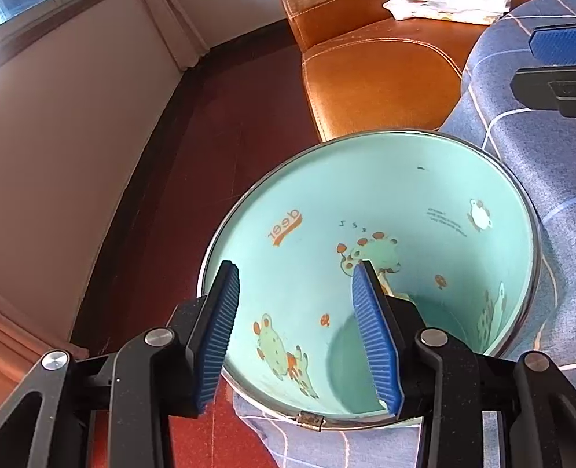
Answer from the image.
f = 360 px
<question>Range to the spot at pixel x=219, y=95, in m? No need to be exact. Format: JSON</question>
<answer>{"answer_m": 2.0}</answer>
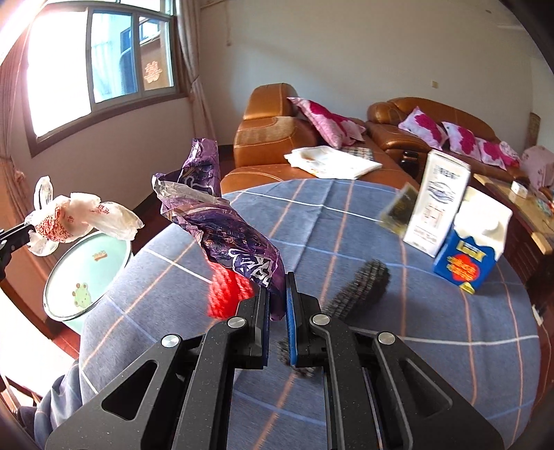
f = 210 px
<question>Range to the spot at pixel x=327, y=303, in m? No need to be exact. Format: JSON</question>
<answer>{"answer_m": 0.2}</answer>
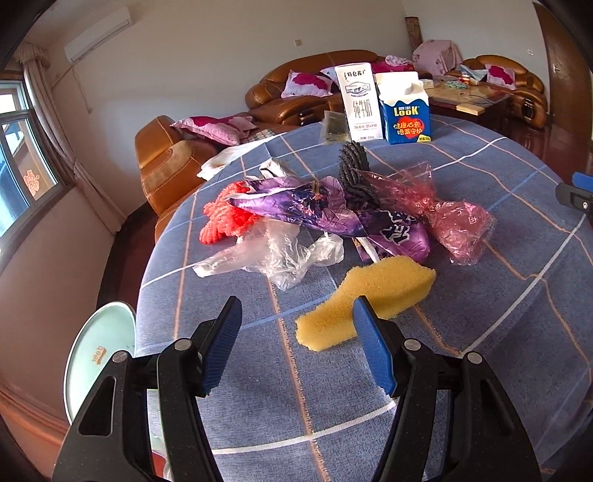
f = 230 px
<question>Range to the spot at pixel x=406, y=177, in m? No need to be exact. Format: JSON</question>
<answer>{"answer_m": 0.2}</answer>
